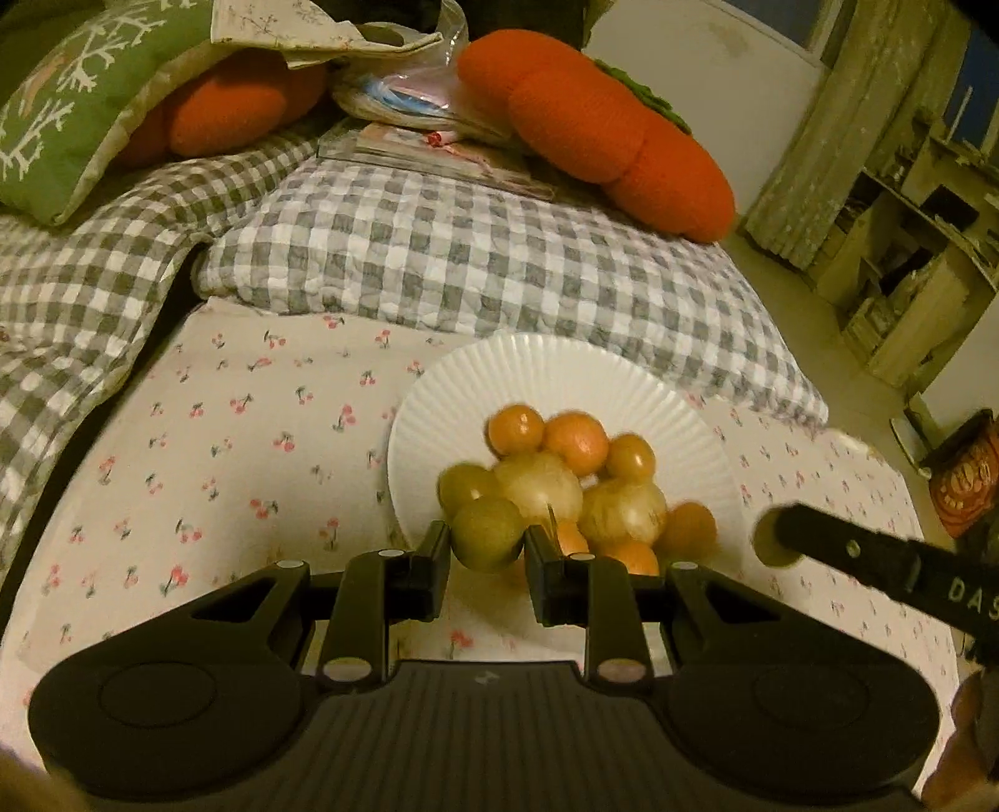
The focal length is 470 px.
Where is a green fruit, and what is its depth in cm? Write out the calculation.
Position in the image: (487, 528)
Edge pixels: (479, 571), (492, 496)
Apparent size = sqrt((492 - 479)^2 + (571 - 496)^2) = 76 px
True size ≈ 2.5 cm
Depth = focal length * true size / apparent size = 470 * 2.5 / 76 = 15.5 cm
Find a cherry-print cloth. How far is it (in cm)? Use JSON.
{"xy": [244, 452], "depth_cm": 25.1}
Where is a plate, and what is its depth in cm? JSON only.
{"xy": [438, 430], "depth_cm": 25.3}
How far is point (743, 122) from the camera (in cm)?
159.7
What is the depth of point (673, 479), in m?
0.281
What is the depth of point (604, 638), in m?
0.070
